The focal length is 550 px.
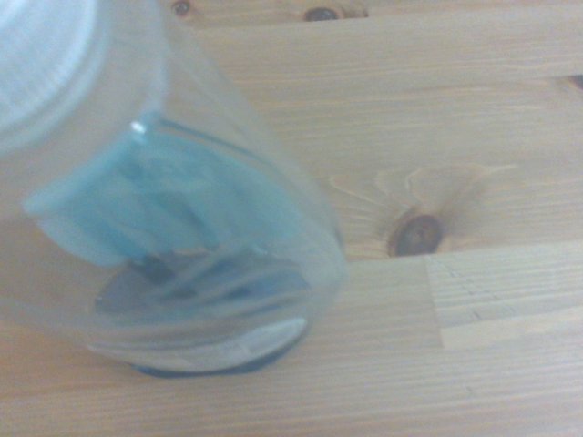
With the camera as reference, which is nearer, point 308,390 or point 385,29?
point 308,390

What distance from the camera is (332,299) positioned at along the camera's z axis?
0.900 feet

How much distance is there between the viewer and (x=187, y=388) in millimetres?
260

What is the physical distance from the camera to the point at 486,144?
301 mm

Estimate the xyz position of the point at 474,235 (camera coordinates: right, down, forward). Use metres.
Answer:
(0.096, 0.005, 0.286)

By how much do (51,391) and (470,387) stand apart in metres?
0.196

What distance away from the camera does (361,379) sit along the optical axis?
0.263 m

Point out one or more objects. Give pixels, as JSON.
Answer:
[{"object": "dish soap", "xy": [172, 228]}]

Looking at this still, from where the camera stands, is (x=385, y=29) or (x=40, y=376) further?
(x=385, y=29)

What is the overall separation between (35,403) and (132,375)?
0.045 metres

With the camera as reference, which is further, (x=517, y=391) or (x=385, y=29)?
(x=385, y=29)

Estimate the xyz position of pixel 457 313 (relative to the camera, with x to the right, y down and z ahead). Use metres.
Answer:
(0.083, 0.044, 0.273)

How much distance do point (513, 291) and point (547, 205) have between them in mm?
52

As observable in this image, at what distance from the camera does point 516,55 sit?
0.318 meters

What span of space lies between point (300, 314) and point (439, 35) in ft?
0.598

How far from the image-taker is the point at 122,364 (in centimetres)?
26.3

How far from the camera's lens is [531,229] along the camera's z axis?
28.7 cm

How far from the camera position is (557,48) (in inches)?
12.59
